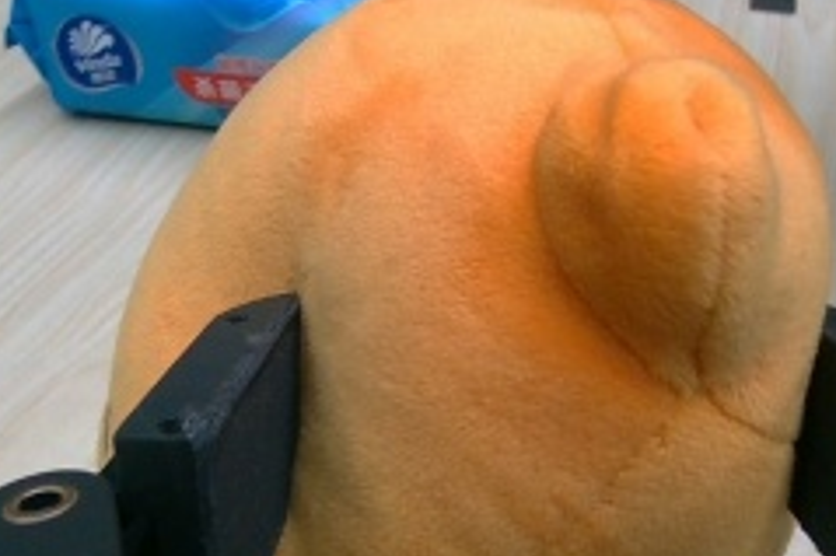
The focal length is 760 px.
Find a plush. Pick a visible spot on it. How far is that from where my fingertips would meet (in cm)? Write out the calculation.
Where the fingertips would meet: at (529, 347), depth ≈ 11.4 cm
Plush: at (512, 169), depth ≈ 8.1 cm
Forward = object depth − fingertip depth = 8.1 − 11.4 = -3.3 cm
Right of the fingertips ≈ -0.5 cm
Down from the fingertips ≈ -2.1 cm
Distance = √(forward² + right² + down²) = √((-3.3)² + (-0.5)² + (-2.1)²) = 3.9 cm
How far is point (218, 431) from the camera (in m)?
0.067
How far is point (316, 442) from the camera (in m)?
0.086
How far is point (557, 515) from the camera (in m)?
0.077
